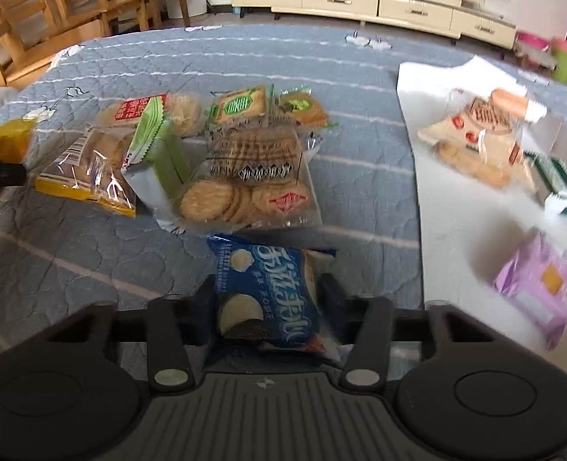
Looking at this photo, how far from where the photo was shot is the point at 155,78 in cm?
30.8

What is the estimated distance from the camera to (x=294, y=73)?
0.30 meters

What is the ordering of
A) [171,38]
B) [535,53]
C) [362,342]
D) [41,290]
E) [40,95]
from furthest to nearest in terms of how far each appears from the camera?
[535,53]
[171,38]
[40,95]
[41,290]
[362,342]

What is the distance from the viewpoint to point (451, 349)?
65 mm

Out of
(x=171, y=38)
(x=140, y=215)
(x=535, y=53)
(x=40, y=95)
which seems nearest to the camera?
(x=140, y=215)

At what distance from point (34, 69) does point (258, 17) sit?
2123 millimetres

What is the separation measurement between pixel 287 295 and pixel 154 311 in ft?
0.16

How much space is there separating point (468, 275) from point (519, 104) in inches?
6.24

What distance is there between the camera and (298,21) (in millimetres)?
2192

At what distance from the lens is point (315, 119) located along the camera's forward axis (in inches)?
9.48

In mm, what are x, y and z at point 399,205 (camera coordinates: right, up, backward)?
(66, 14, -181)

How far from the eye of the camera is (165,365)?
0.06 meters

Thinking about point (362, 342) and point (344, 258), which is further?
point (344, 258)

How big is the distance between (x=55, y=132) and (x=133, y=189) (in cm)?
18.2

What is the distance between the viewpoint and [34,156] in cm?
22.6

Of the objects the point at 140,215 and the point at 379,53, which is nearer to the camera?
the point at 140,215

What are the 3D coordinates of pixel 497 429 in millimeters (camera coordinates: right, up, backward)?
(37, -35, -41)

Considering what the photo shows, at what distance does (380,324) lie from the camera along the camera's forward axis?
0.08m

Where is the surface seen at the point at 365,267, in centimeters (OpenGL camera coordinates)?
(3.9, -1.8, -15.5)

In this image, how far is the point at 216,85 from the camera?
0.940ft

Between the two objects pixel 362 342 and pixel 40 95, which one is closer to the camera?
pixel 362 342

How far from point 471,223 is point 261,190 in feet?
0.39

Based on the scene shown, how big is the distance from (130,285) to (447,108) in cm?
27.7
